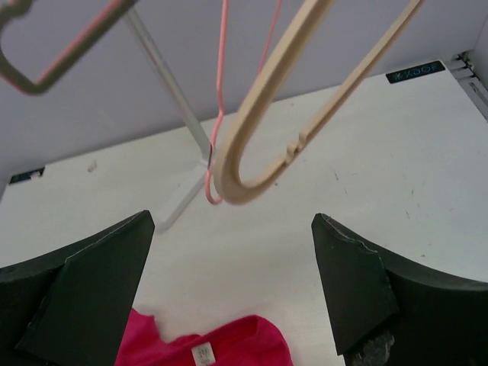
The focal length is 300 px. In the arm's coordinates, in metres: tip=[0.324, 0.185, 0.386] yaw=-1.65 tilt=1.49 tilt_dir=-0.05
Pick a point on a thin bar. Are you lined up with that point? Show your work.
Thin bar: pixel (133, 18)
Spot straight below the gripper: (313, 331)
Offset right in the image: about -0.141 m
Offset up in the image: about 0.303 m
Image right, in the arm's axes = (cos(yaw), sin(yaw)) = (cos(-1.65), sin(-1.65)) = (-0.079, -0.997)
Image up, in the arm's axes = (-sin(yaw), cos(yaw)) = (0.997, -0.079)
Move = offset right * image right + offset up * image up = -0.141 * (-0.079, -0.997) + 0.303 * (0.997, -0.079) = (0.313, 0.117) m
Target = tip + move = (0.324, 0.185) + (0.313, 0.117) = (0.637, 0.302) m
Distance to move = sqrt(0.313^2 + 0.117^2) = 0.334 m
Lined up (within 0.02 m)? 0.334 >= 0.02, so no
